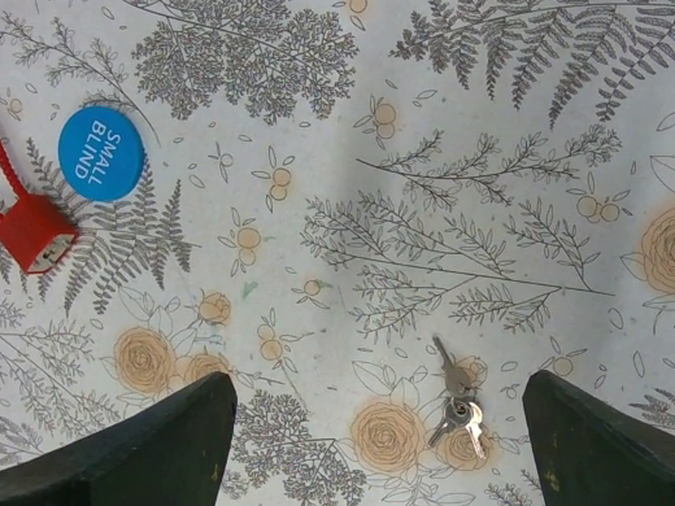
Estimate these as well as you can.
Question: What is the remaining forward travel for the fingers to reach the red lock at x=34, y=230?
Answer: Approximately 14.6 centimetres.

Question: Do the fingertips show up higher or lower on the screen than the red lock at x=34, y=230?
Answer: Lower.

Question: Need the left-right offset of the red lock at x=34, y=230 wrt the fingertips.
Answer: Left: 18.8 centimetres.

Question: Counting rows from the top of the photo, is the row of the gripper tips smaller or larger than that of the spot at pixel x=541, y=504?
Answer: Smaller.

